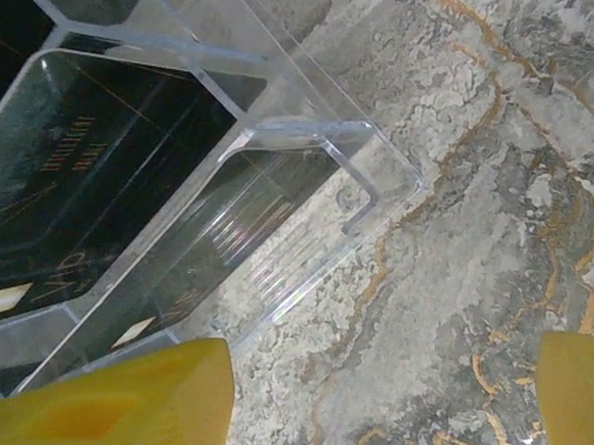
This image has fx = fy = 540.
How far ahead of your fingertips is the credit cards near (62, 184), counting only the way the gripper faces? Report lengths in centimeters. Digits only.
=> 2.2
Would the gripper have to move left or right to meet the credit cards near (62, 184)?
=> left
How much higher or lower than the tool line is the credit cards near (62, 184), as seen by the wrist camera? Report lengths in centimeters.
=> up: 2.3
